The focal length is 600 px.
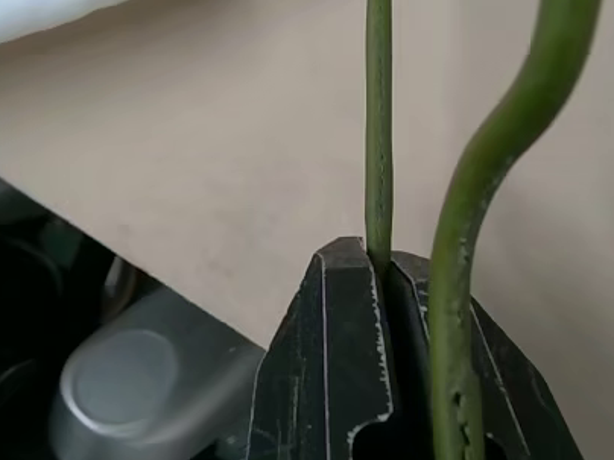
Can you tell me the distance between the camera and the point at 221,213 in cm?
15.1

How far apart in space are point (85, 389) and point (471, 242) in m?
0.29

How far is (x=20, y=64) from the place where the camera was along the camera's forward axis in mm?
174

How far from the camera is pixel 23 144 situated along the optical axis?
0.18m

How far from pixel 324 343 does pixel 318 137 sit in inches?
3.18

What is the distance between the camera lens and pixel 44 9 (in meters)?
0.15

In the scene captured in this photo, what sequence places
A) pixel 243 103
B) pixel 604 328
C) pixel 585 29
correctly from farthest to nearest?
pixel 243 103, pixel 604 328, pixel 585 29

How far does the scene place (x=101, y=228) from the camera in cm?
16.8

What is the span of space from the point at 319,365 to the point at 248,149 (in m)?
0.09

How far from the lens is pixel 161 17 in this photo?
6.03 inches

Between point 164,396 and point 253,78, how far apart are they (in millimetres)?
210

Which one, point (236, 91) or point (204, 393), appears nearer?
point (236, 91)

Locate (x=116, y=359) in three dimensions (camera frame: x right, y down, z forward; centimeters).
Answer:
(-9.8, 6.7, 31.4)

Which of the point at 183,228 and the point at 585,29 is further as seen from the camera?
the point at 183,228

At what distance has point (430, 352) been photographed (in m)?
0.06

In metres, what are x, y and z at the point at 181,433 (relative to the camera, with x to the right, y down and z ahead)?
(-0.063, 0.102, 0.304)

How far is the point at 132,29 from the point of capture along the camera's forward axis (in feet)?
0.52

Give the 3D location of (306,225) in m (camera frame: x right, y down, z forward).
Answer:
(0.000, -0.001, 0.141)

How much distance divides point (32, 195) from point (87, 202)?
21mm

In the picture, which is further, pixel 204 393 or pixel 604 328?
pixel 204 393

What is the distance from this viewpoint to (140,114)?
0.16 meters

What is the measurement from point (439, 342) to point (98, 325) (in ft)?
1.10

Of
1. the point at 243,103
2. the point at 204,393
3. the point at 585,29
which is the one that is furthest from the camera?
the point at 204,393
